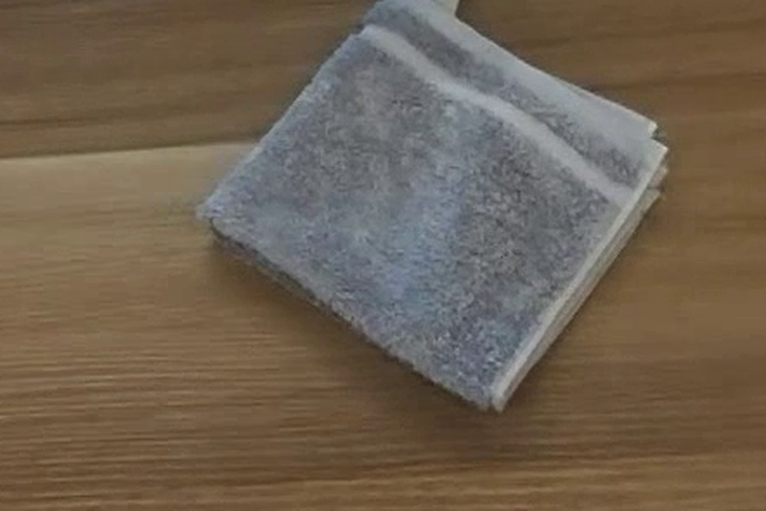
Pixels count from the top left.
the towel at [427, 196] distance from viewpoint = 23.0 inches
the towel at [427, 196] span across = 6.4 inches
